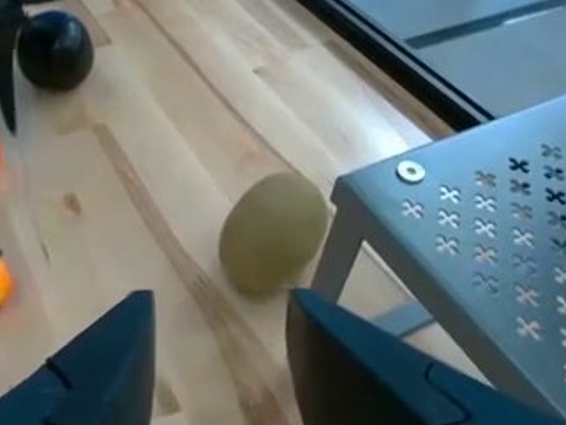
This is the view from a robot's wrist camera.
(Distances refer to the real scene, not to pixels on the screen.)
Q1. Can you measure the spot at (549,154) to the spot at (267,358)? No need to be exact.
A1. 160 millimeters

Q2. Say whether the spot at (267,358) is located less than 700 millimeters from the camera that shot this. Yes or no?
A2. yes

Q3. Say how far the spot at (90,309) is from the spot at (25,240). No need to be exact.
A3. 66 millimeters

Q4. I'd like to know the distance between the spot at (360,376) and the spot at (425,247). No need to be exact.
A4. 112 millimeters

